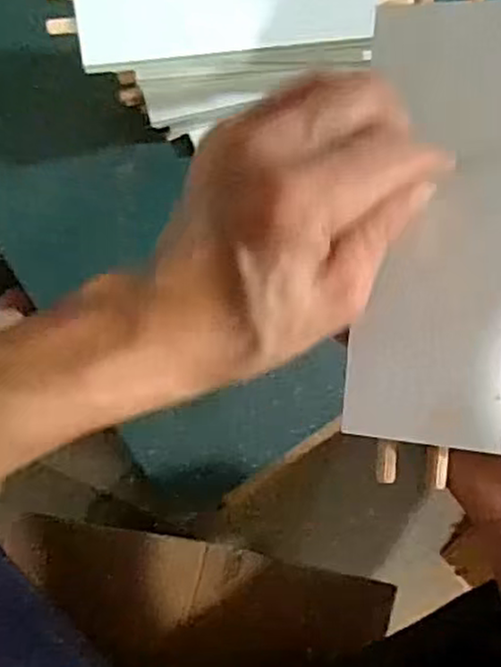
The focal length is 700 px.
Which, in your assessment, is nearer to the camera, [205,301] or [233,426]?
[205,301]

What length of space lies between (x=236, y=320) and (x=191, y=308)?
1.7 cm

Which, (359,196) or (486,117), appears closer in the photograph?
(359,196)

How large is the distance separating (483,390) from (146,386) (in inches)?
5.09

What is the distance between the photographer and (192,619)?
0.440m

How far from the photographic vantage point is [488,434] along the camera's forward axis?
0.887 feet

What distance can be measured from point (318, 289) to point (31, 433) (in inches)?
4.36

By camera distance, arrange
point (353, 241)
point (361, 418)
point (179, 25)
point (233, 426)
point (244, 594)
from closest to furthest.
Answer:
point (353, 241) → point (361, 418) → point (179, 25) → point (244, 594) → point (233, 426)

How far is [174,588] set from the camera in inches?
17.48

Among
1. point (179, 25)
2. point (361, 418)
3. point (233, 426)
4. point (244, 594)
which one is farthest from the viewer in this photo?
point (233, 426)

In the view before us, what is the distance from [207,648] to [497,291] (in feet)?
0.956

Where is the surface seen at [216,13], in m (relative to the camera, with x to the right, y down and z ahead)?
(-0.020, -0.189, 0.408)

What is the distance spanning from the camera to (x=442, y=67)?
26.7 centimetres

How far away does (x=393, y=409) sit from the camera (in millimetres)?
285

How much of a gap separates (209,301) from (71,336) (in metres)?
0.054

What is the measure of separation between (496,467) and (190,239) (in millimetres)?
151

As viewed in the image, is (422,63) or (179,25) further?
(179,25)

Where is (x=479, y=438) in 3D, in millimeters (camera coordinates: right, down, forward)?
(90, 41, 272)

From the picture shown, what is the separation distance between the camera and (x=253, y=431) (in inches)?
25.02

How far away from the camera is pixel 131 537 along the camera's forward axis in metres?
0.444

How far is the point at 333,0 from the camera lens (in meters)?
0.409

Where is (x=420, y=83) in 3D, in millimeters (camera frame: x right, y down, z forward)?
(68, -101, 275)

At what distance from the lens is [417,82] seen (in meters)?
0.275
